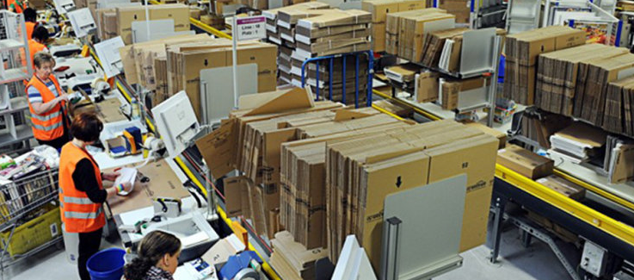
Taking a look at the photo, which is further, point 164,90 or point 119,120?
point 119,120

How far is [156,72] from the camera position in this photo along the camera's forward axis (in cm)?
524

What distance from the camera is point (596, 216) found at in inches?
180

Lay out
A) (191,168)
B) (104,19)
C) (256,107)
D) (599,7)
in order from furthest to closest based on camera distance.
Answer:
(599,7) → (104,19) → (191,168) → (256,107)

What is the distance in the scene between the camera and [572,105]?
5.25m

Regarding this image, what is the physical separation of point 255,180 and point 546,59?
344cm

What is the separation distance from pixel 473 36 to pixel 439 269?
4.56m

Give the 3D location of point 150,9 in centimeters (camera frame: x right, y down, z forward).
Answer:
(-215, -168, 717)

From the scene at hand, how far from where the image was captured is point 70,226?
4.47m

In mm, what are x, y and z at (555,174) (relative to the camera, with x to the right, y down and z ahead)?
(2252, 326, 5446)

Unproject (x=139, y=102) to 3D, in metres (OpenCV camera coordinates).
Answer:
(-2.00, -0.43, 6.28)

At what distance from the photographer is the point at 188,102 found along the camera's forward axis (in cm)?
392

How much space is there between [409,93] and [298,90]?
14.7 feet

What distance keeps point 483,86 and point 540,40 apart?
171 cm

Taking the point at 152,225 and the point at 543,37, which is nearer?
the point at 152,225

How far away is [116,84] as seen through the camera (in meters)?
8.06

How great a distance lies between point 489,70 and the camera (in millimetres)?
6934

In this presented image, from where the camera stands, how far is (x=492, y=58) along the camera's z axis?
272 inches

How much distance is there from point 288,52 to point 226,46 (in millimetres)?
3203

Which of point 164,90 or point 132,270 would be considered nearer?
point 132,270

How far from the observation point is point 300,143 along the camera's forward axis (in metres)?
2.81

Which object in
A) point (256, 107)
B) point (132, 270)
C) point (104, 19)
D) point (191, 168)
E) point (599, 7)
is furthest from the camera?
point (599, 7)

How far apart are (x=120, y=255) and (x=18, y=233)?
1543 mm
